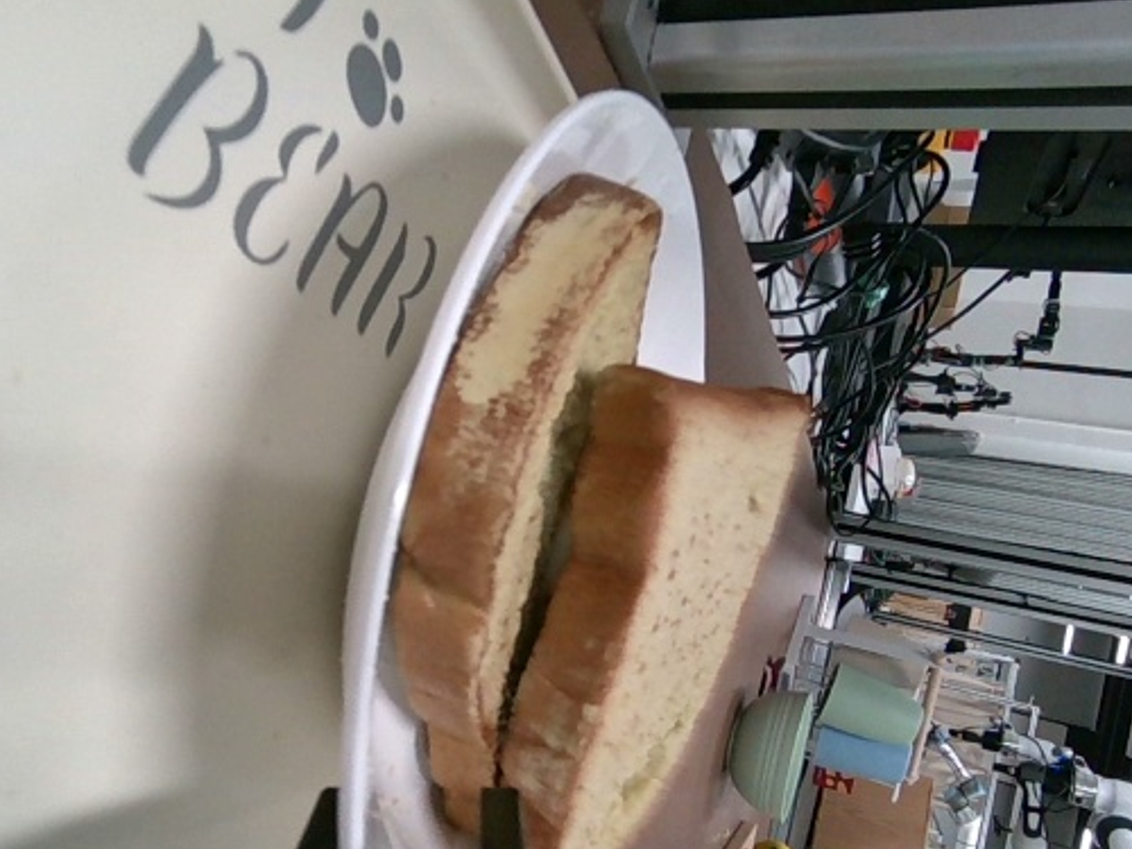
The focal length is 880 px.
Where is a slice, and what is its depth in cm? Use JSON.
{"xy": [562, 311], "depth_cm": 14.5}
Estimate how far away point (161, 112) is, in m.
0.125
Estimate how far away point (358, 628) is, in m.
0.134
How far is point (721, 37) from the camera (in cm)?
27.0
